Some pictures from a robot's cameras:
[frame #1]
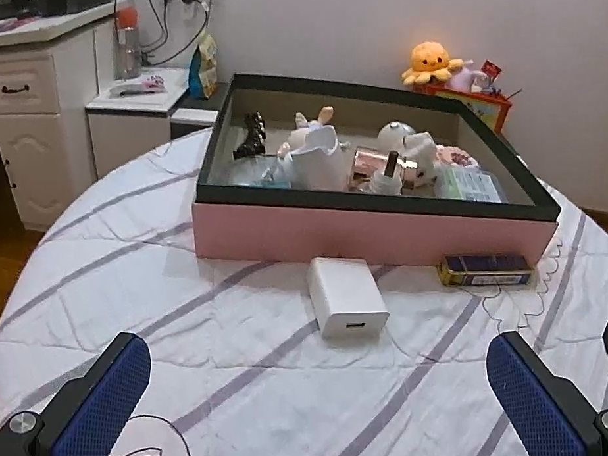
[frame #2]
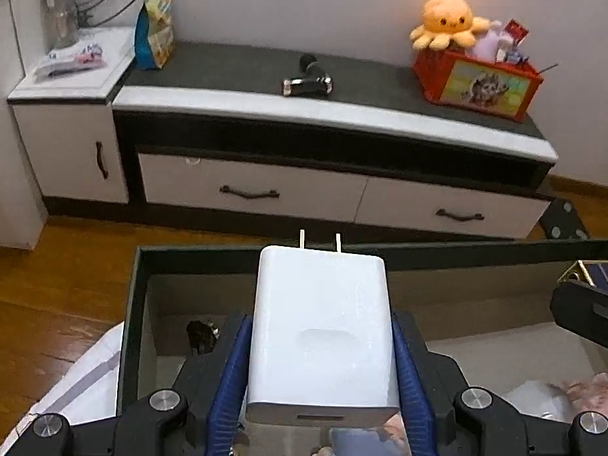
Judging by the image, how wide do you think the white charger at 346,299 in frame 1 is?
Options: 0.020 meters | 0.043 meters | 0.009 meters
0.043 meters

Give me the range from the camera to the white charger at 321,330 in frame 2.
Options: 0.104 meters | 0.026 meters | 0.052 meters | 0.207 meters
0.104 meters

